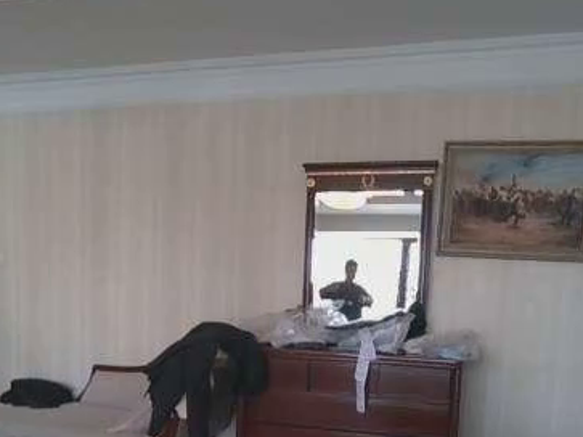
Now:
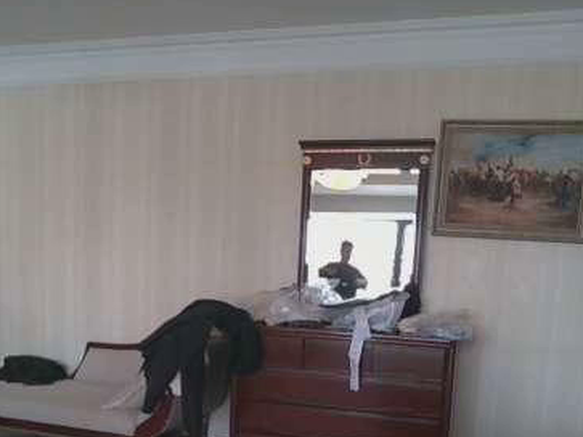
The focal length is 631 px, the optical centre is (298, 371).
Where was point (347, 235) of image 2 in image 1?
[352, 254]
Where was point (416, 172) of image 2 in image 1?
[420, 193]
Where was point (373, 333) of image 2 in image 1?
[379, 354]
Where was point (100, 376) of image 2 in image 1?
[106, 399]
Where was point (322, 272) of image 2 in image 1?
[326, 292]
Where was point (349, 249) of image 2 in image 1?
[353, 268]
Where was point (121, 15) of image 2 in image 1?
[126, 43]
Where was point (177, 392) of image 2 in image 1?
[183, 415]
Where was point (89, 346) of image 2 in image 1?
[95, 369]
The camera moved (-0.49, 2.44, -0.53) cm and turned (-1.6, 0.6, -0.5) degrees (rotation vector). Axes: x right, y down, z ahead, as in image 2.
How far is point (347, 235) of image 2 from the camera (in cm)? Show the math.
Match in image 1: (352, 254)
Lens distortion: small
With the camera's turn undone = (352, 254) rotated by (1.6, -0.6, 0.5) degrees = (347, 236)
Parallax in y = 236 − 235 = 1 px, too small to triangulate
Estimated depth ≈ 358.3 cm
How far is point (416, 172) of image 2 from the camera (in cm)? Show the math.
Match in image 1: (420, 193)
Lens distortion: small
With the camera's turn undone = (420, 193) rotated by (1.6, -0.6, 0.5) degrees = (416, 175)
Parallax in y = 175 − 172 = 3 px, too small to triangulate
Estimated depth ≈ 342.9 cm
